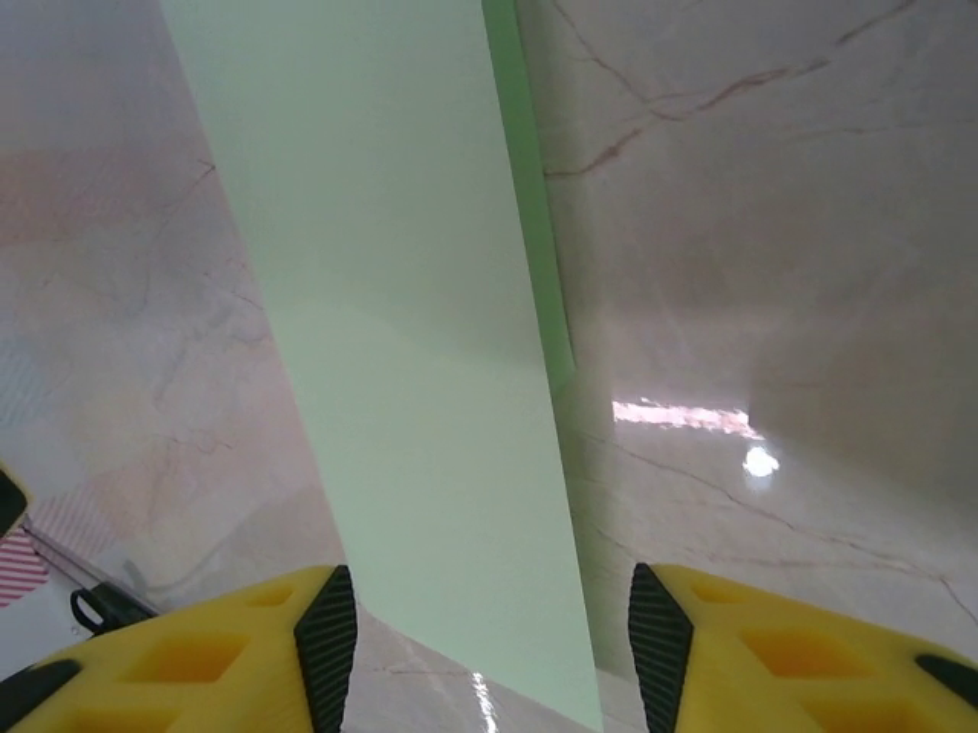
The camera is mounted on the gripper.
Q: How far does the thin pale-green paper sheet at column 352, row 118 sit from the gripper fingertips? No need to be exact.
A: 10 cm in a straight line.
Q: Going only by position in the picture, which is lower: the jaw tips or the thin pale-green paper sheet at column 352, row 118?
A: In the picture, the jaw tips appear lower than the thin pale-green paper sheet at column 352, row 118.
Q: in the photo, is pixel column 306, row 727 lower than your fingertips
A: Yes.
